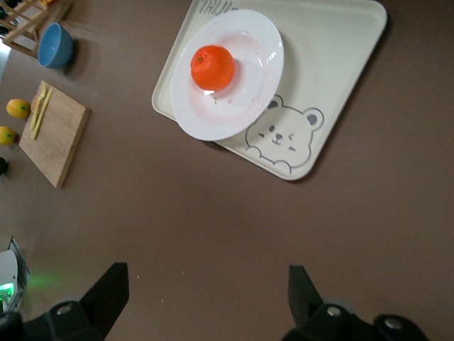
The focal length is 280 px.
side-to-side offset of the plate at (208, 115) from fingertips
About 0.9 inches left.
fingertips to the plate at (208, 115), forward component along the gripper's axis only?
Approximately 14.0 inches.
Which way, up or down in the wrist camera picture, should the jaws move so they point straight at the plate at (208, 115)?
Up, toward the plate at (208, 115).
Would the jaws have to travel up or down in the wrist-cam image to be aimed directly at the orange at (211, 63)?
Up, as the camera sees it.
